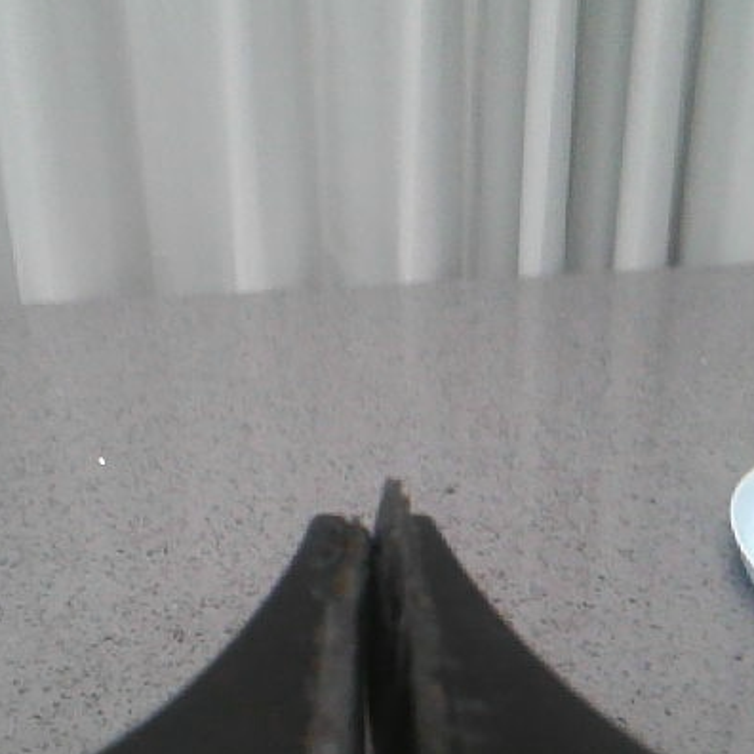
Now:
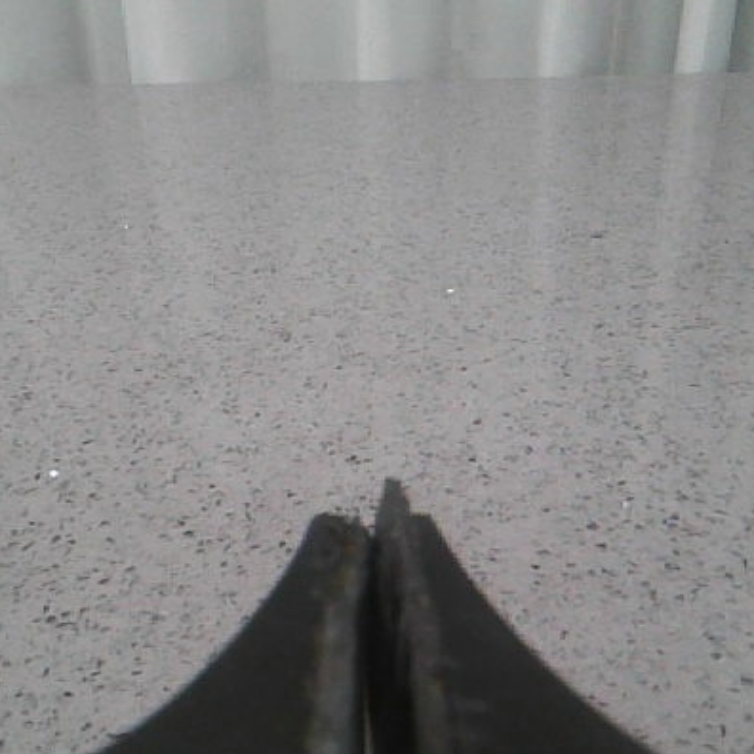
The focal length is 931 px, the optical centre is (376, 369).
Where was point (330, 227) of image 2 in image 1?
[217, 488]
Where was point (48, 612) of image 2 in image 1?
out of view
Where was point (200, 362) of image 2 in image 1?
[105, 673]
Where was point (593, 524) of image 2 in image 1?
out of view
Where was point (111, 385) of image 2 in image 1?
[24, 709]
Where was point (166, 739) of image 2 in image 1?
on the gripper
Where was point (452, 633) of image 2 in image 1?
on the gripper
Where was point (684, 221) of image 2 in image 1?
[524, 463]
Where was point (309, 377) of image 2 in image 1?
hidden
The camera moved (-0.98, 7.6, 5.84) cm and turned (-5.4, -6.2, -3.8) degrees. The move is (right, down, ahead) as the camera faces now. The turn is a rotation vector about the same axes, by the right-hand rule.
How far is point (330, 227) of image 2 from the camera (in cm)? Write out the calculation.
Same point in image 1: (217, 488)
Lens distortion: small
Corrected for the turn = (217, 488) rotated by (5.4, 6.2, 3.8) degrees = (315, 391)
Parallax in y = 391 - 227 = 164 px
Pixels from centre = 391 - 369 = 22 px
Depth = (focal length * move down - pixels from centre * move ahead) / parallax = (931 * 7.6 - 22 * 5.84) / 164 = (7075.6 - 128.48) / 164 = 6947.12 / 164 = 42.4 cm
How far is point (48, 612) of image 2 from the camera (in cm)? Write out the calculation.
Same point in image 1: out of view, so can't triangulate
Depth ≈ 20.8 cm
